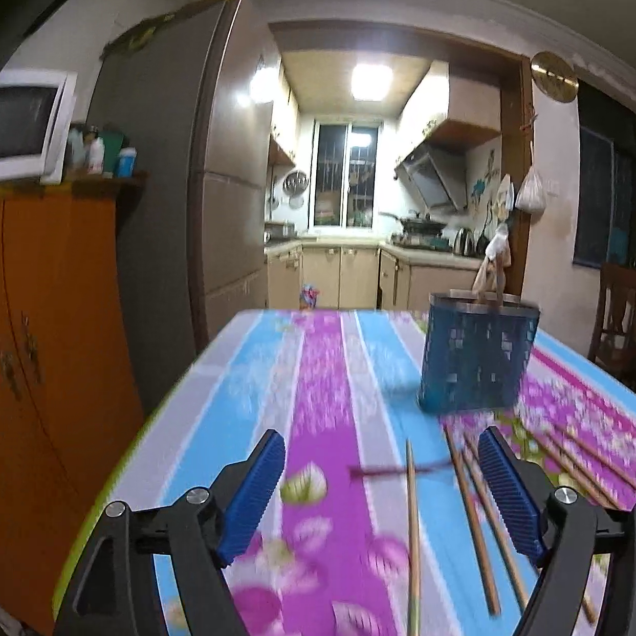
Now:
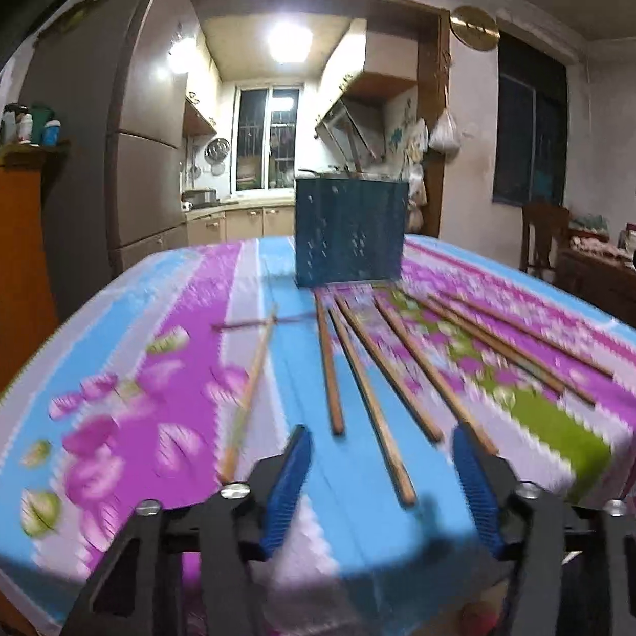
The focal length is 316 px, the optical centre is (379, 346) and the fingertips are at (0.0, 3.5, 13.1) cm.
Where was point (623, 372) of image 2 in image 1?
out of view
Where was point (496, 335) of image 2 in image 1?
[603, 489]
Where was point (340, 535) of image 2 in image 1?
out of view
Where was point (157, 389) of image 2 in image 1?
[314, 557]
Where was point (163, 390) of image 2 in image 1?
[321, 558]
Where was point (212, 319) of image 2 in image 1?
[346, 456]
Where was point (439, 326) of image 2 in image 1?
[559, 479]
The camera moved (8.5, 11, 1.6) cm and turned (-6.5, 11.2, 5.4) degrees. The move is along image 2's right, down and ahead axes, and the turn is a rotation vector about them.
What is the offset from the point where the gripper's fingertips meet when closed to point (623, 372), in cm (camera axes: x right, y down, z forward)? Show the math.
Match in image 1: out of view, so can't triangulate
Estimated depth ~ 24.3 cm
Right of the camera ~ 24.2 cm
Down from the camera ~ 2.5 cm
Offset = (right, down, depth) - fingertips = (24.2, 2.5, 24.3) - (0.0, 3.5, 13.1) = (24.2, -1.0, 11.2) cm
Between the fingers? no
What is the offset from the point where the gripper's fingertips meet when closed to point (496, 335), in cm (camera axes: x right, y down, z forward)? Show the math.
Match in image 1: (603, 489)
Lens distortion: too large to triangulate
Estimated depth ~ 29.0 cm
Right of the camera ~ 11.2 cm
Down from the camera ~ -1.0 cm
Offset = (right, down, depth) - fingertips = (11.2, -1.0, 29.0) - (0.0, 3.5, 13.1) = (11.2, -4.5, 15.9) cm
Between the fingers? no
